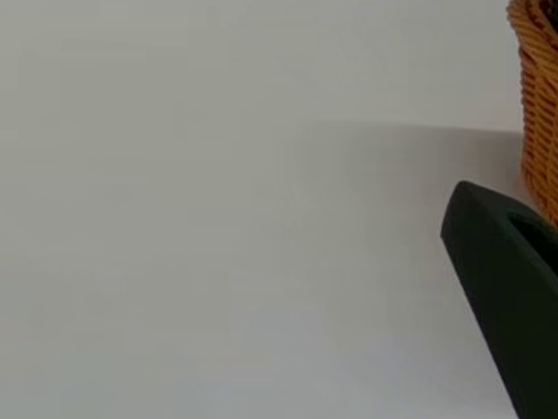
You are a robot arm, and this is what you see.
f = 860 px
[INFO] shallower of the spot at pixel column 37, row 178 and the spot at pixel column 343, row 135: spot at pixel column 37, row 178
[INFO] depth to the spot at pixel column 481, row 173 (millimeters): 514
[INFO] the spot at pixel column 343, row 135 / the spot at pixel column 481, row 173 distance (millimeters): 77
